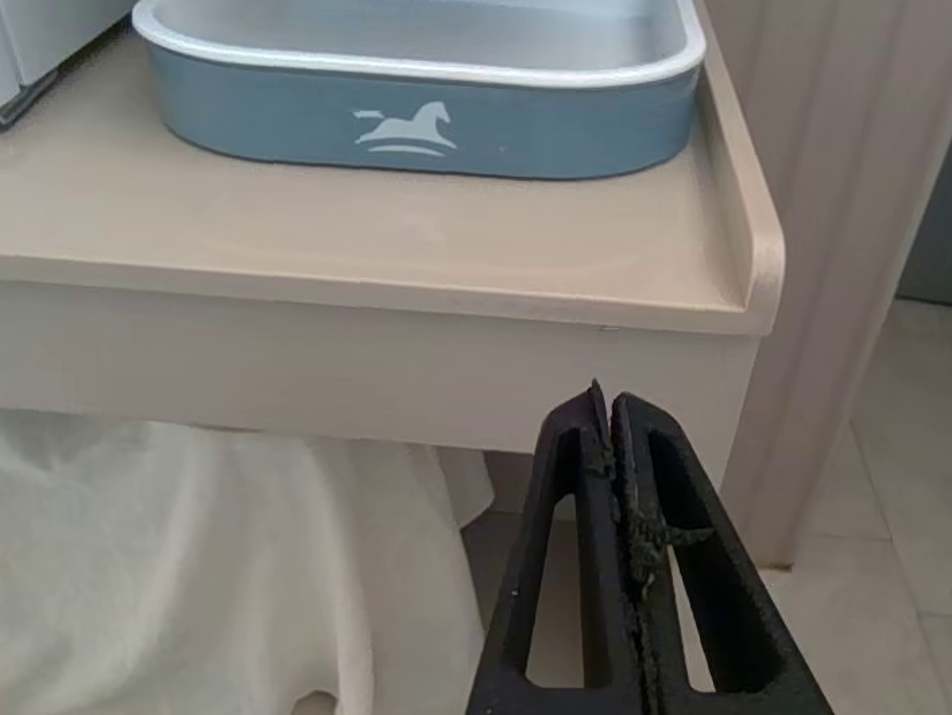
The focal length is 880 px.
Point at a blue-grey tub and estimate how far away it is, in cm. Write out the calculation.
Location: (469, 78)
Opposite edges: (158, 80), (697, 80)
Span in pixels = 697 - 158 = 539 px
True span ≈ 30.4 cm
Distance from the camera = focal length · true span / span in pixels = 880 · 30.4 / 539 = 49.6 cm
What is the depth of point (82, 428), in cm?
62.3
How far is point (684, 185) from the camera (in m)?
0.500
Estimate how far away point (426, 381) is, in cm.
44.7
